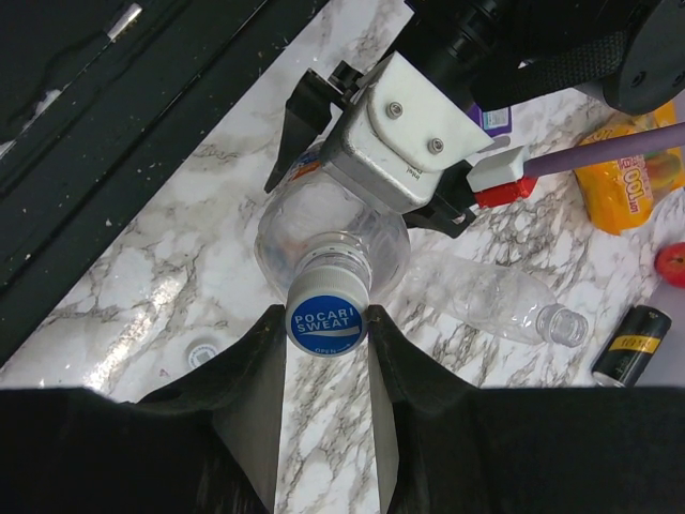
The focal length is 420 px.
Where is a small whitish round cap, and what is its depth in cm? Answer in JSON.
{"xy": [326, 304], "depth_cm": 13.7}
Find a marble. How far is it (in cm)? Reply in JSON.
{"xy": [177, 284], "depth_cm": 38.7}
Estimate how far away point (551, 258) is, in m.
0.601
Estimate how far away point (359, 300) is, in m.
0.139
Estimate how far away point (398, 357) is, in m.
0.095
